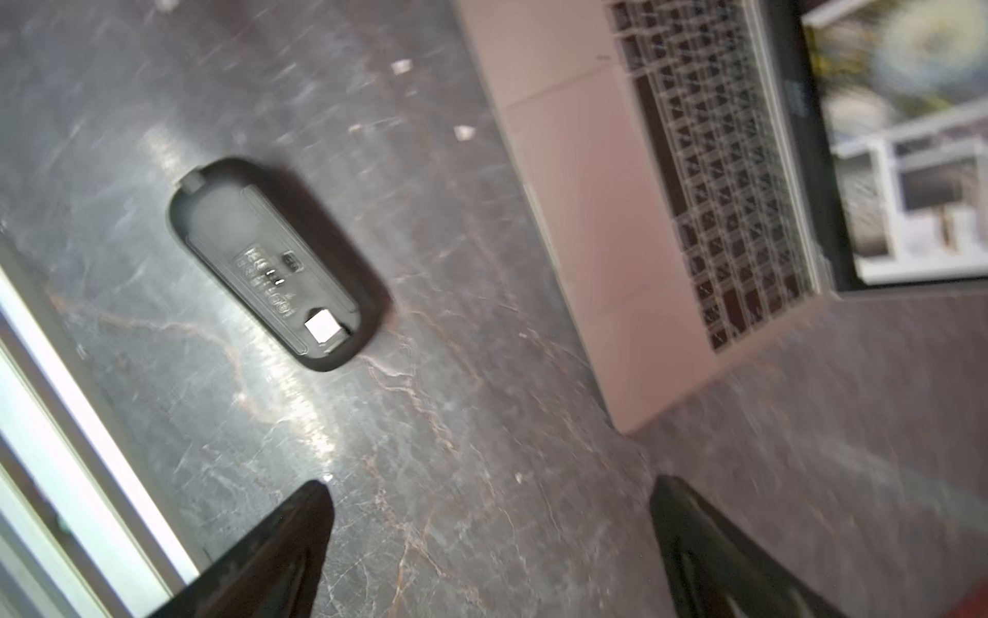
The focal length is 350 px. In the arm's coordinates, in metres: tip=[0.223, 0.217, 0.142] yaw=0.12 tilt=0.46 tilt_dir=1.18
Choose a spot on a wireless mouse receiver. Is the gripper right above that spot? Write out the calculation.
Wireless mouse receiver: pixel (279, 264)
Spot straight below the gripper: (442, 371)
Gap right in the image ≈ -0.084 m
Gap up in the image ≈ 0.062 m
Image right, in the arm's axes = (cos(yaw), sin(yaw)) = (cos(0.12), sin(0.12)) = (0.993, 0.120)
Image up, in the arm's axes = (-sin(yaw), cos(yaw)) = (-0.120, 0.993)
Move = gap right × image right + gap up × image up = -0.084 × (0.993, 0.120) + 0.062 × (-0.120, 0.993) = (-0.091, 0.051) m
Goal = tip + move = (0.223, 0.217) + (-0.091, 0.051) = (0.132, 0.268) m
Distance to move = √((-0.091)² + 0.051²) = 0.104 m
Lined up (within 0.02 m)? 0.104 ≥ 0.02, so no
